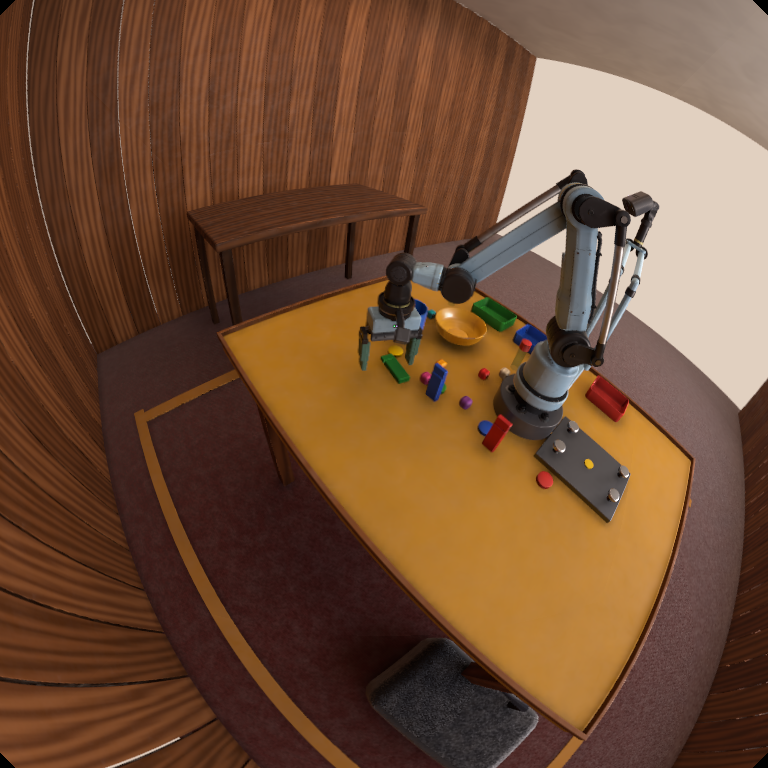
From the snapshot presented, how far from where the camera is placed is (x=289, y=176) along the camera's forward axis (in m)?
1.814

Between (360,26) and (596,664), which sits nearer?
(596,664)

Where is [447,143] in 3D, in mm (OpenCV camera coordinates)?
(605, -2293, 2420)

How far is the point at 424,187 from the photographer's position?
2.654 metres

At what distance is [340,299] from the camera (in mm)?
902

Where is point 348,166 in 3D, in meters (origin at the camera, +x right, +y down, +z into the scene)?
(-0.269, -1.650, 2.039)

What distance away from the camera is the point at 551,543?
462mm

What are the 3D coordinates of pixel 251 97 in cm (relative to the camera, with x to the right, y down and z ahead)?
(-79.1, -171.0, 125.3)

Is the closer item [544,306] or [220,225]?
[220,225]

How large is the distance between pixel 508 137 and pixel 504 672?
4.372 metres

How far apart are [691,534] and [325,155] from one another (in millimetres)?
3476

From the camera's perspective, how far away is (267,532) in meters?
1.079

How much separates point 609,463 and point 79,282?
254.3 cm

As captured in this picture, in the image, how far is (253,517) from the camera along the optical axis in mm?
1110

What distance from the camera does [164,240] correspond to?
1.531m

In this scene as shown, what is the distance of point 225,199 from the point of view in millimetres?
1634

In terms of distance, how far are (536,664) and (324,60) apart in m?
2.785

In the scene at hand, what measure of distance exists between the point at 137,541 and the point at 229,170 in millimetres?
2049

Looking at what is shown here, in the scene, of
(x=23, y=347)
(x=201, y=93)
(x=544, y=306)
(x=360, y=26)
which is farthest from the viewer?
(x=544, y=306)

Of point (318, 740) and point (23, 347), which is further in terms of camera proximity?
point (23, 347)

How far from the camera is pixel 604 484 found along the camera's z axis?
0.538 metres

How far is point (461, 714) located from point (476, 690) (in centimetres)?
8.8

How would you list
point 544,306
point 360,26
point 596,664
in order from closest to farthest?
1. point 596,664
2. point 360,26
3. point 544,306
